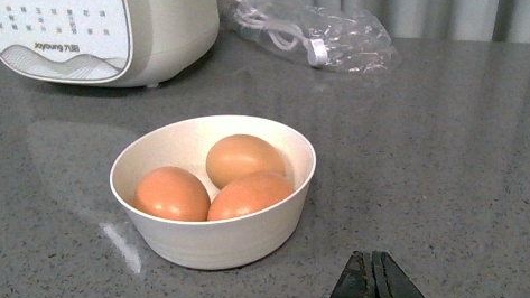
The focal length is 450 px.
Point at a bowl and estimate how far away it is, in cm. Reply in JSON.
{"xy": [236, 242], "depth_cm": 23.2}
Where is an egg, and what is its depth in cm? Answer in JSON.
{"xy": [169, 193], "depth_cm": 24.4}
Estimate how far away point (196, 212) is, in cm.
24.4
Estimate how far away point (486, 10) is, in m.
0.64
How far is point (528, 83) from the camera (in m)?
0.52
